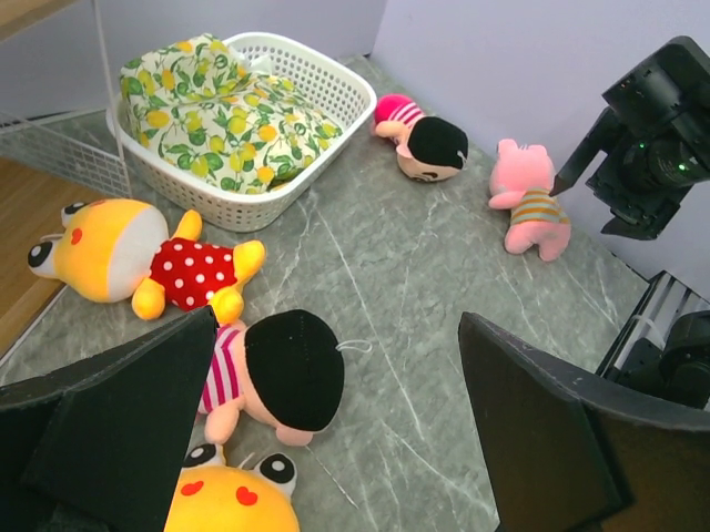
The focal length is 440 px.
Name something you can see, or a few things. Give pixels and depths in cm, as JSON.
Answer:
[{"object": "orange-yellow animal", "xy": [133, 261], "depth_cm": 39.9}]

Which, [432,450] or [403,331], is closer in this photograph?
[432,450]

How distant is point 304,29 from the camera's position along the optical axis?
0.767m

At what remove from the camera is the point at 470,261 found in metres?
0.624

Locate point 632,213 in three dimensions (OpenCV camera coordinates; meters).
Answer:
(0.304, -0.060, 0.468)

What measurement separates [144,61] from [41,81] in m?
0.171

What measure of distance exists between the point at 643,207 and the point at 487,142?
0.428m

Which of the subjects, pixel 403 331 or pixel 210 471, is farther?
pixel 403 331

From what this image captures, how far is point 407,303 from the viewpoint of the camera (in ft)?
1.795

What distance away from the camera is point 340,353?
398 mm

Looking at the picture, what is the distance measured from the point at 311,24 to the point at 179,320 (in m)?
0.783

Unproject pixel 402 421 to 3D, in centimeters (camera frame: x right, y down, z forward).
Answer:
(5.1, 16.0, 45.3)

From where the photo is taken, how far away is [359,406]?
0.451 meters

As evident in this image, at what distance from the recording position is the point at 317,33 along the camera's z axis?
2.609ft

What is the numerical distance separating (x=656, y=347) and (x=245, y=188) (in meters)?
0.606

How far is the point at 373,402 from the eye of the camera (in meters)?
0.457

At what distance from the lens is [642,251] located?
0.744 metres

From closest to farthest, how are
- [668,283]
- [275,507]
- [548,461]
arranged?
[548,461], [275,507], [668,283]
